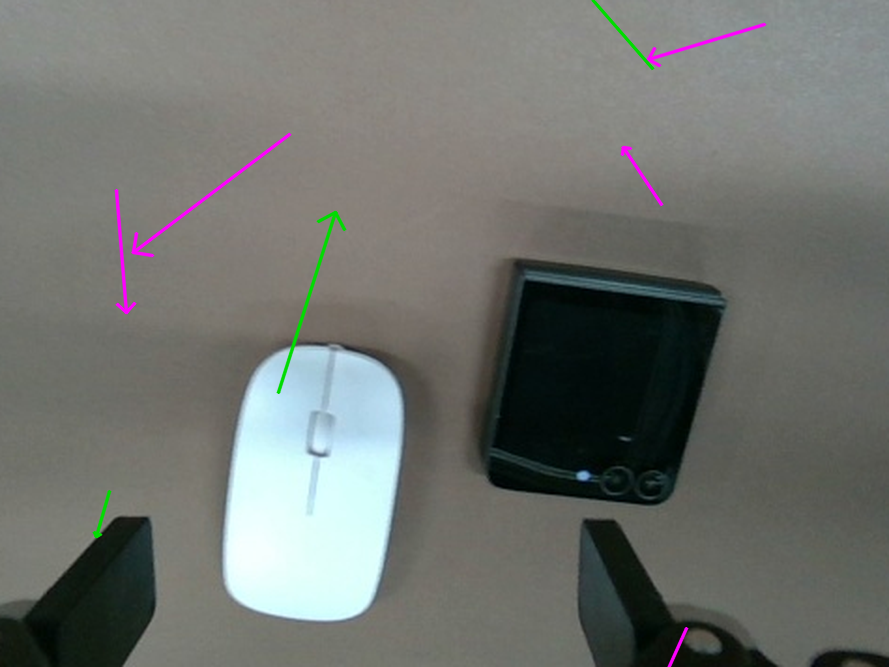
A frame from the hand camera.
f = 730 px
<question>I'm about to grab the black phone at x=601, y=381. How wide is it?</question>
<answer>approx. 7.2 cm</answer>
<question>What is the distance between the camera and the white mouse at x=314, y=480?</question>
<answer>approx. 24.7 cm</answer>
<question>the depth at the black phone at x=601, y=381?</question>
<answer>approx. 25.0 cm</answer>
